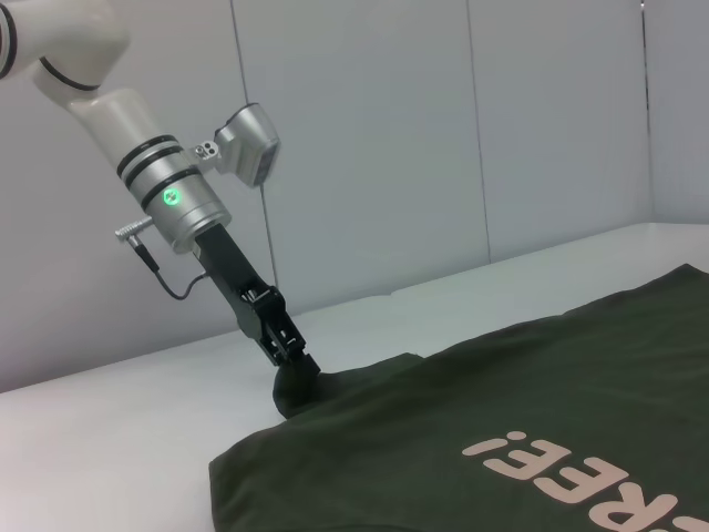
(1) Report the depth value at the surface at x=377, y=357.
a. 197 millimeters b. 715 millimeters c. 375 millimeters
Solution: b. 715 millimeters
(2) Taking depth into account, what's the distance between the surface at x=514, y=136 and the surface at x=616, y=396?
a. 696 millimeters b. 1372 millimeters
Solution: a. 696 millimeters
(3) Please report how much more distance separates the camera from the surface at x=514, y=136 than from the surface at x=294, y=503.
a. 716 millimeters b. 1084 millimeters
Solution: a. 716 millimeters
(4) I need to know which of the surface at x=557, y=207 and the surface at x=616, y=396 is farther from the camera.
a. the surface at x=616, y=396 b. the surface at x=557, y=207
Solution: b. the surface at x=557, y=207
(5) Please report the distance between the lens and the surface at x=306, y=272.
a. 630 millimeters b. 1510 millimeters c. 975 millimeters
Solution: c. 975 millimeters
(6) Using depth, how far is the surface at x=294, y=503 from the surface at x=557, y=207?
a. 1972 millimeters b. 906 millimeters
Solution: b. 906 millimeters
(7) Guess how far the surface at x=268, y=400 is from the lens.
a. 633 millimeters b. 426 millimeters c. 286 millimeters
Solution: a. 633 millimeters
